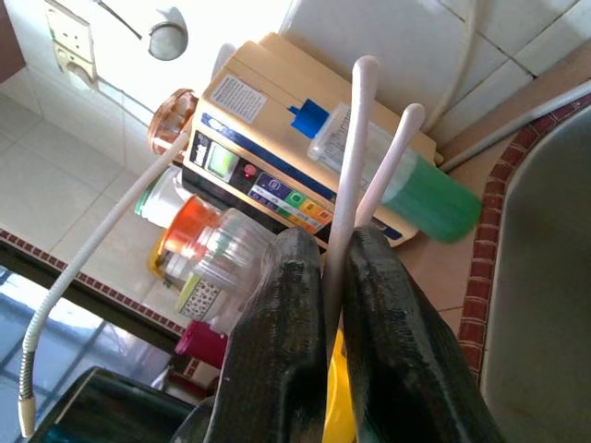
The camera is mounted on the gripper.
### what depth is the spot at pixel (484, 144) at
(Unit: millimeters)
Roughly 403 mm from the viewpoint.

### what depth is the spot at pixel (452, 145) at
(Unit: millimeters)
Roughly 475 mm from the viewpoint.

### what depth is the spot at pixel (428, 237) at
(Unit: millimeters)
Roughly 409 mm from the viewpoint.

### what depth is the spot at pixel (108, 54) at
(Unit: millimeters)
Roughly 638 mm from the viewpoint.

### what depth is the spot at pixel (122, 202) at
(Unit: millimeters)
Roughly 438 mm from the viewpoint.

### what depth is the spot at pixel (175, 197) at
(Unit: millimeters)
Roughly 631 mm from the viewpoint.

